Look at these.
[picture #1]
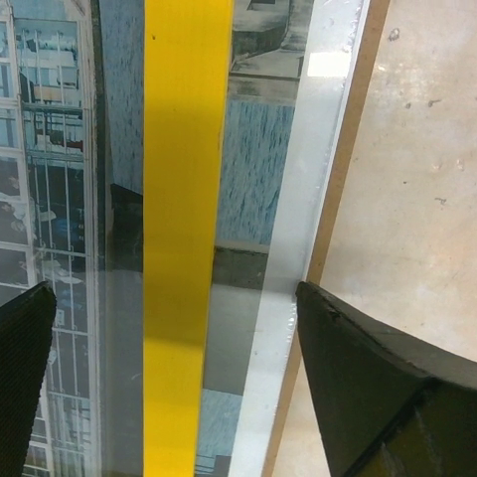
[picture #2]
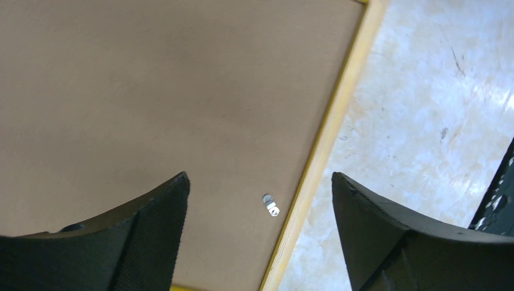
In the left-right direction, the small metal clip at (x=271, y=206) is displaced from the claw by one centimetre to the right.
